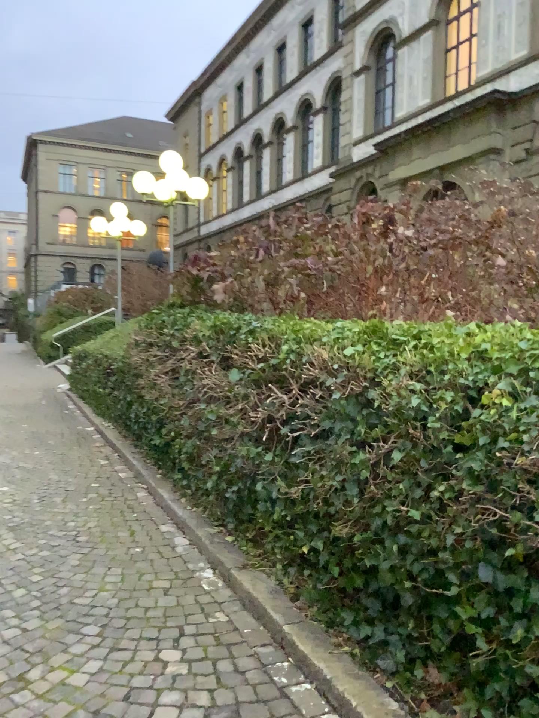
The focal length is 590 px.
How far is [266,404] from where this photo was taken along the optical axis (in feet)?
11.2

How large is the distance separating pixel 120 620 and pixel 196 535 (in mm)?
1082

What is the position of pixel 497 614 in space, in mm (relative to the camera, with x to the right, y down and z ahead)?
(759, 875, 1973)

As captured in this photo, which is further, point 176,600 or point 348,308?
point 348,308

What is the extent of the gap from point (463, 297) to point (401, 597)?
2.42m

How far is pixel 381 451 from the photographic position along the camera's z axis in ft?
8.04

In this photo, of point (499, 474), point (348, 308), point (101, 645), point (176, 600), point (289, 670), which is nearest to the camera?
point (499, 474)

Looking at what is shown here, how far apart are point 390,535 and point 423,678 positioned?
1.72ft

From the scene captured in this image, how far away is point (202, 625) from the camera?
2.86 metres

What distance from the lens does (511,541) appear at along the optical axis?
1.88 m

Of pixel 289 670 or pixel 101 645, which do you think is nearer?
pixel 289 670

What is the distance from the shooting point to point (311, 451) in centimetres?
299

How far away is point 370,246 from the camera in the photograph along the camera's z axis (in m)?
4.62

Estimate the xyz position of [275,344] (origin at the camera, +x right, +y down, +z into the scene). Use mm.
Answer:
(42, -38, 3658)

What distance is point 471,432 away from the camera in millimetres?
2043

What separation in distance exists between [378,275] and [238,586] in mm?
2436

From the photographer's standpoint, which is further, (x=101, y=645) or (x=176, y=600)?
(x=176, y=600)

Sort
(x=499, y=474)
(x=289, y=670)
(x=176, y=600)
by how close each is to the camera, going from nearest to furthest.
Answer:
(x=499, y=474)
(x=289, y=670)
(x=176, y=600)

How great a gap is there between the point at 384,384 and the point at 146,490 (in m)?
3.08

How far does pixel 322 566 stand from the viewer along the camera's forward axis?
286 centimetres

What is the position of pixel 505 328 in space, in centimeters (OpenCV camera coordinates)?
(95, -9, 239)

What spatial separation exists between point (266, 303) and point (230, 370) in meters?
1.25

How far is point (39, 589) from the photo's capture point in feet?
10.6
